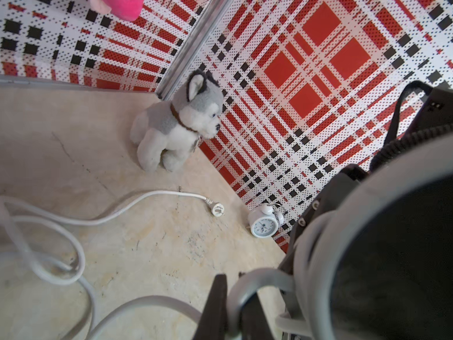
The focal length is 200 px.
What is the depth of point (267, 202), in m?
0.718
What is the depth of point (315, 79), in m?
0.562
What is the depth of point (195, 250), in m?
0.420
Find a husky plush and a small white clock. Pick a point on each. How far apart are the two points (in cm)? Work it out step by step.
Husky plush: pixel (170, 125), depth ≈ 42.4 cm
Small white clock: pixel (266, 219), depth ≈ 56.0 cm
Gap in the image plane ≈ 31.8 cm
Depth gap = 56.0 − 42.4 = 13.6 cm
Distance = √(gap in the image plane² + depth gap²) = √(31.8² + 13.6²) = 34.6 cm
